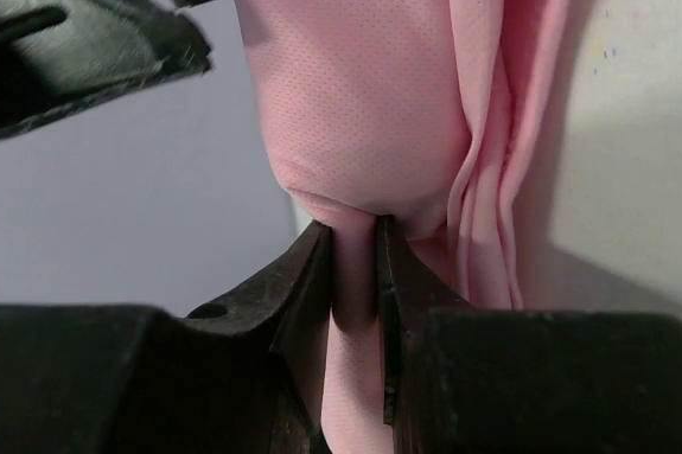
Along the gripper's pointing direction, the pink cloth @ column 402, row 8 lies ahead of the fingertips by 10 millimetres.
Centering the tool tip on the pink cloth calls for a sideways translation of 11 millimetres to the right.
